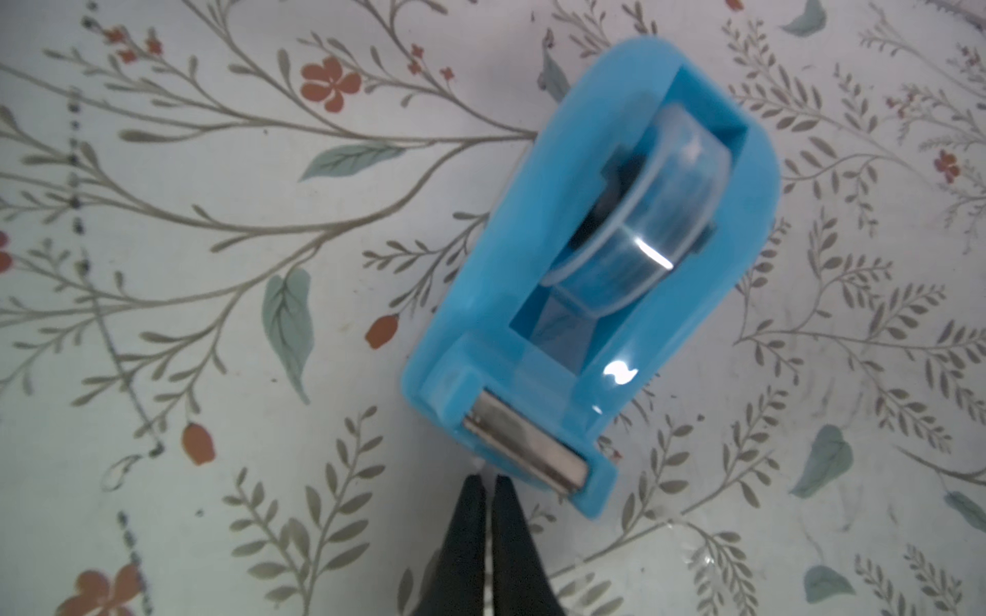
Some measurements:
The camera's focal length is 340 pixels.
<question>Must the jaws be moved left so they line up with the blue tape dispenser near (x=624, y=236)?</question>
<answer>nope</answer>
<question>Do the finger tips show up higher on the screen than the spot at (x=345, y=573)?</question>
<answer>yep</answer>
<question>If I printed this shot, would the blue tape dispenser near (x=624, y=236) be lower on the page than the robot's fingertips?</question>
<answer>nope</answer>
